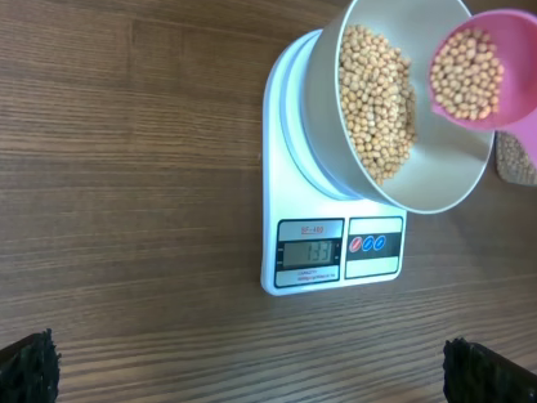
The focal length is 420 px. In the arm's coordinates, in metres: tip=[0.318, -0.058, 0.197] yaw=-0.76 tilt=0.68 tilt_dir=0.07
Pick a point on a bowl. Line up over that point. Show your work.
Bowl: at (410, 9)
Where the gripper would land: (109, 267)
Gap right in the image ≈ 0.203 m
Gap up in the image ≈ 0.194 m
Image right, in the arm's axes = (cos(yaw), sin(yaw)) = (cos(-0.76), sin(-0.76)) = (0.725, -0.689)
Image up, in the arm's axes = (-sin(yaw), cos(yaw)) = (0.689, 0.725)
Move = gap right × image right + gap up × image up = 0.203 × (0.725, -0.689) + 0.194 × (0.689, 0.725) = (0.281, 0.001) m
Target = tip + move = (0.318, -0.058) + (0.281, 0.001) = (0.599, -0.057) m
Length of the move = √(0.281² + 0.001²) = 0.281 m
Lined up before moving (within 0.02 m)? 0.281 ≥ 0.02, so no
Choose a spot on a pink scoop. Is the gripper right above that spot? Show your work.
Pink scoop: at (524, 37)
Where the gripper would land: (109, 267)
Gap right in the image ≈ 0.204 m
Gap up in the image ≈ 0.140 m
Image right, in the arm's axes = (cos(yaw), sin(yaw)) = (cos(-0.76), sin(-0.76)) = (0.725, -0.689)
Image up, in the arm's axes = (-sin(yaw), cos(yaw)) = (0.689, 0.725)
Move = gap right × image right + gap up × image up = 0.204 × (0.725, -0.689) + 0.140 × (0.689, 0.725) = (0.244, -0.039) m
Target = tip + move = (0.318, -0.058) + (0.244, -0.039) = (0.562, -0.097) m
Length of the move = √(0.244² + (-0.039)²) = 0.247 m
Lined up (within 0.02 m)? 0.247 ≥ 0.02, so no
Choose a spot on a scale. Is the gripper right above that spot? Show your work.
Scale: at (332, 233)
Where the gripper would land: (109, 267)
Gap right in the image ≈ 0.176 m
Gap up in the image ≈ 0.022 m
Image right, in the arm's axes = (cos(yaw), sin(yaw)) = (cos(-0.76), sin(-0.76)) = (0.725, -0.689)
Image up, in the arm's axes = (-sin(yaw), cos(yaw)) = (0.689, 0.725)
Move = gap right × image right + gap up × image up = 0.176 × (0.725, -0.689) + 0.022 × (0.689, 0.725) = (0.143, -0.105) m
Target = tip + move = (0.318, -0.058) + (0.143, -0.105) = (0.461, -0.163) m
Length of the move = √(0.143² + (-0.105)²) = 0.177 m
Lined up (within 0.02 m)? 0.177 ≥ 0.02, so no
